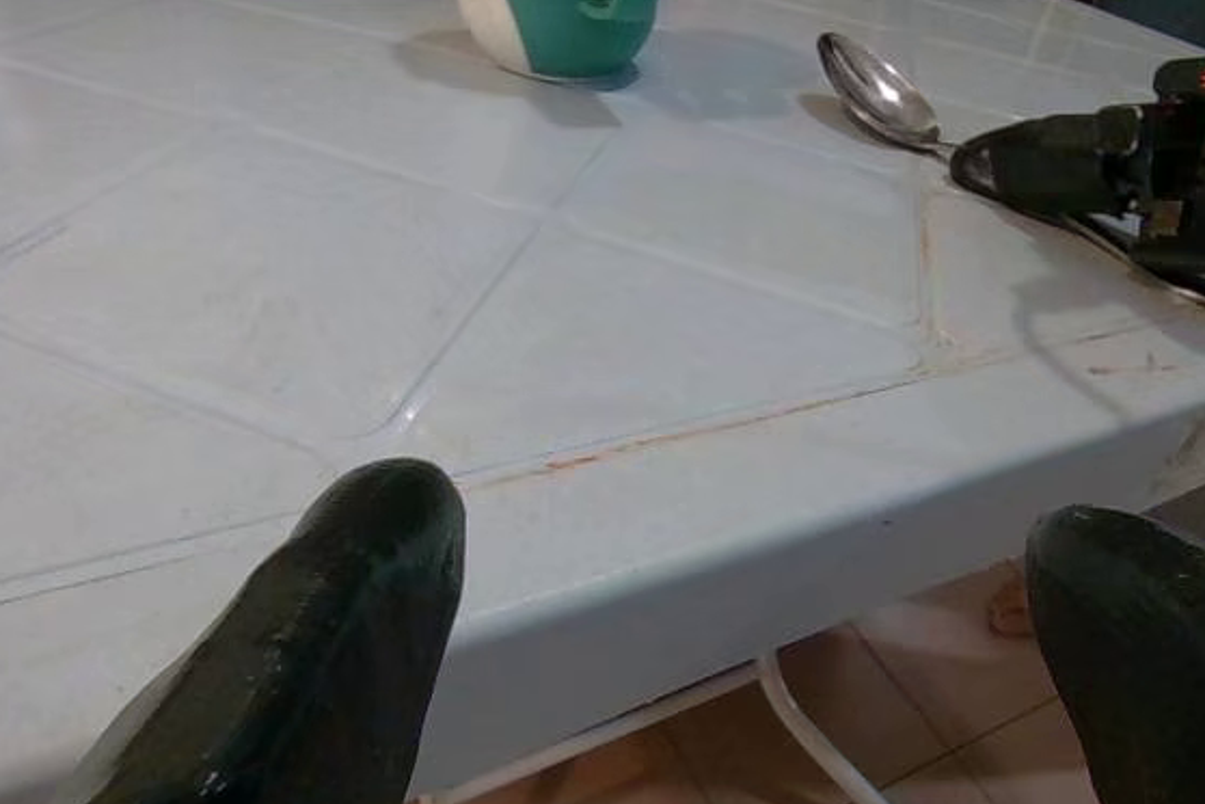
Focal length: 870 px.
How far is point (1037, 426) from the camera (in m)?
0.209
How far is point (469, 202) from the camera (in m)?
0.253
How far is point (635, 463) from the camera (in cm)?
17.7
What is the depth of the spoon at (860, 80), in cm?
34.9
